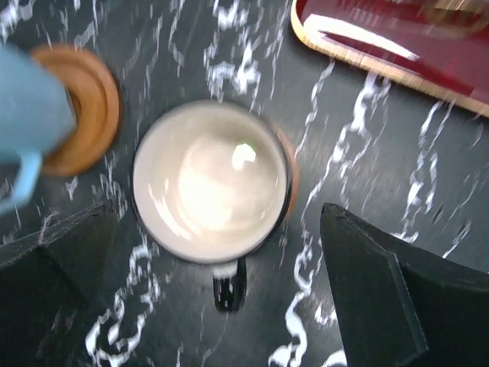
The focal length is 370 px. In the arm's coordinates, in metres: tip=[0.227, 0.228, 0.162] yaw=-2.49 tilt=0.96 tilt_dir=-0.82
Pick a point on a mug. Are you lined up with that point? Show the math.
Mug: at (212, 166)
Where the gripper would land if lowered straight down: (247, 204)
Error right in the image ≈ -0.014 m
Error up in the image ≈ 0.025 m
Image right, in the arm's axes = (cos(yaw), sin(yaw)) = (cos(-2.49), sin(-2.49)) = (-0.795, -0.606)
Image up, in the arm's axes = (-sin(yaw), cos(yaw)) = (0.606, -0.795)
Move = error right · image right + error up · image up = -0.014 · (-0.795, -0.606) + 0.025 · (0.606, -0.795) = (0.026, -0.011) m
Target = tip + move = (0.227, 0.228) + (0.026, -0.011) = (0.253, 0.217) m
Distance to move = √(0.026² + (-0.011)²) = 0.028 m
Lined up (within 0.02 m)? 0.028 ≥ 0.02, so no
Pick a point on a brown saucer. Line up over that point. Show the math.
Brown saucer: at (73, 64)
Where the gripper would land if lowered straight down: (247, 204)
Error right in the image ≈ -0.144 m
Error up in the image ≈ 0.119 m
Image right, in the arm's axes = (cos(yaw), sin(yaw)) = (cos(-2.49), sin(-2.49)) = (-0.795, -0.606)
Image up, in the arm's axes = (-sin(yaw), cos(yaw)) = (0.606, -0.795)
Move = error right · image right + error up · image up = -0.144 · (-0.795, -0.606) + 0.119 · (0.606, -0.795) = (0.187, -0.007) m
Target = tip + move = (0.227, 0.228) + (0.187, -0.007) = (0.414, 0.221) m
Distance to move = √(0.187² + (-0.007)²) = 0.187 m
Lined up before moving (within 0.02 m)? 0.187 ≥ 0.02, so no
